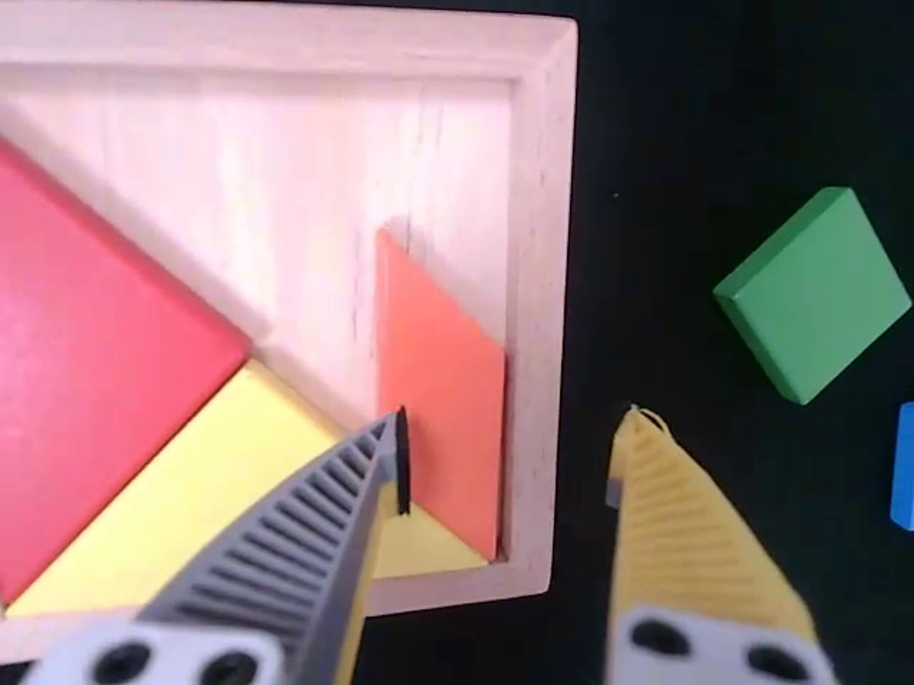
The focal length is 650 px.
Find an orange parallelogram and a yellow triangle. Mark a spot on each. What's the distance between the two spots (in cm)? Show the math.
Orange parallelogram: pixel (443, 414), depth ≈ 13.9 cm
Yellow triangle: pixel (214, 501), depth ≈ 13.2 cm
Offset in the image plane ≈ 4.9 cm
Depth offset = 13.9 − 13.2 = 0.7 cm
Straight-line distance = √(offset in the image plane² + depth offset²) = √(4.9² + 0.7²) = 4.9 cm
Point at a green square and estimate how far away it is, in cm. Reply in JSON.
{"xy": [814, 293], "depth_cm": 14.3}
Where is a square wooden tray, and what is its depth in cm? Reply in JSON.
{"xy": [541, 284], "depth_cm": 13.5}
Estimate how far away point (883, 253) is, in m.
0.14
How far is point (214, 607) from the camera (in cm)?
8.2
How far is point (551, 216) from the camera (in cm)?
13.2
